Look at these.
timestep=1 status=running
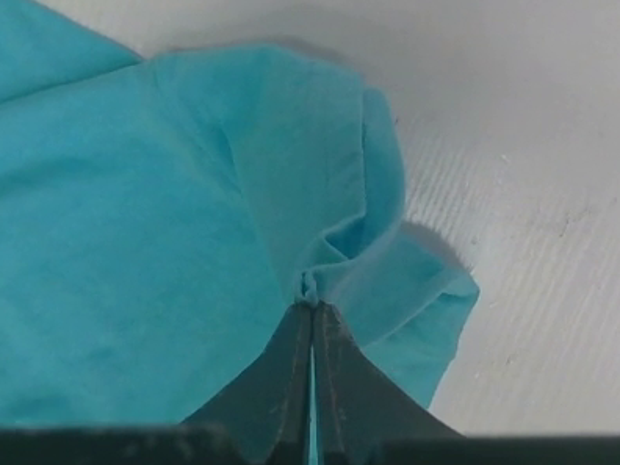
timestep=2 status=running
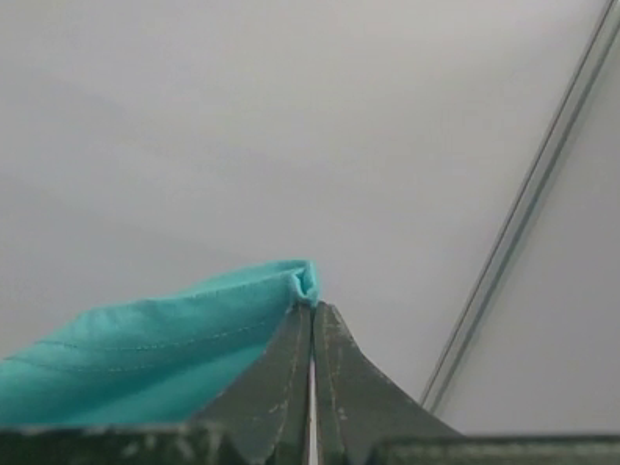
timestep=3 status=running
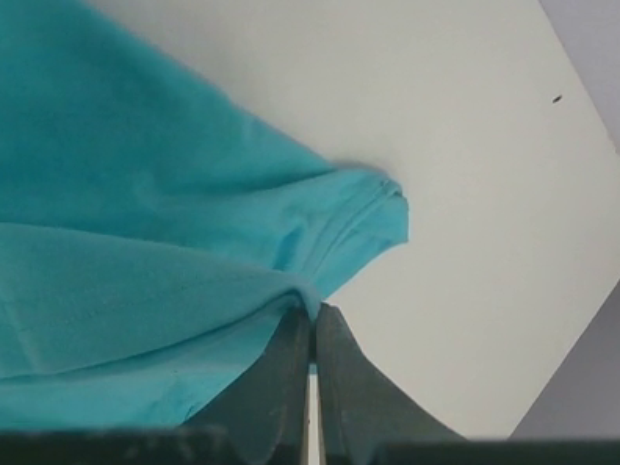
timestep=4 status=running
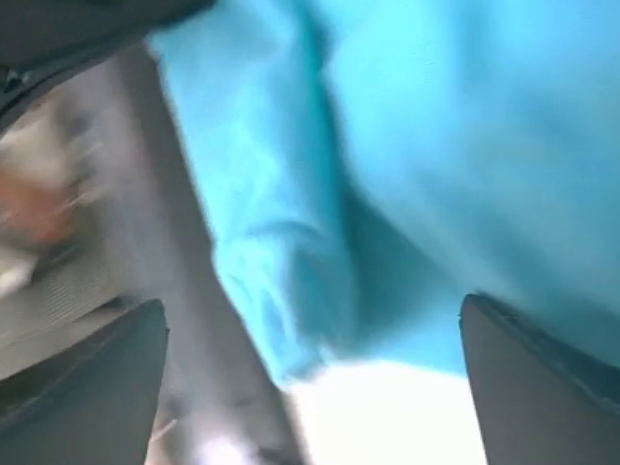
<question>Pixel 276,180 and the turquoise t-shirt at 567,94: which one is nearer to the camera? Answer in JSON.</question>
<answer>{"result": "turquoise t-shirt at 567,94"}</answer>
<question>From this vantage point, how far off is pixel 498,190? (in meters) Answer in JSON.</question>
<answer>{"result_m": 0.135}</answer>
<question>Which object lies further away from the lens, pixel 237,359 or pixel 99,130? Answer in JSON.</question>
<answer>{"result": "pixel 99,130"}</answer>
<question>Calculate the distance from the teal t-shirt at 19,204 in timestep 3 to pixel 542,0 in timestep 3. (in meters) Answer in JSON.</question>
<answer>{"result_m": 0.272}</answer>
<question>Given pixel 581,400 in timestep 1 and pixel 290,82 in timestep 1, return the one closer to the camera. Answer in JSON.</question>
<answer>{"result": "pixel 290,82 in timestep 1"}</answer>
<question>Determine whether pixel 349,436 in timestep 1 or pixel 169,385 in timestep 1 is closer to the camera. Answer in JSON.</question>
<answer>{"result": "pixel 349,436 in timestep 1"}</answer>
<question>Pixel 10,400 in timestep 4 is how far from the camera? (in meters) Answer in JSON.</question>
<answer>{"result_m": 0.085}</answer>
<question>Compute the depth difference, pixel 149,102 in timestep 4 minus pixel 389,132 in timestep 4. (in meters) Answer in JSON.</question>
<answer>{"result_m": 0.274}</answer>
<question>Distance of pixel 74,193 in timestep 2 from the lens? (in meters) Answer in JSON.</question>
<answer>{"result_m": 0.886}</answer>
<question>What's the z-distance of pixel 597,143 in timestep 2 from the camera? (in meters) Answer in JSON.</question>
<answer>{"result_m": 0.789}</answer>
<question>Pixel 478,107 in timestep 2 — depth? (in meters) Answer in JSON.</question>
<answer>{"result_m": 0.844}</answer>
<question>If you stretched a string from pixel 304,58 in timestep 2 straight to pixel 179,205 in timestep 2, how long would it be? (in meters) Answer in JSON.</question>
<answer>{"result_m": 0.277}</answer>
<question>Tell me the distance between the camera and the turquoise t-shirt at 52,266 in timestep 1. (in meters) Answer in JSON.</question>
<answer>{"result_m": 0.279}</answer>
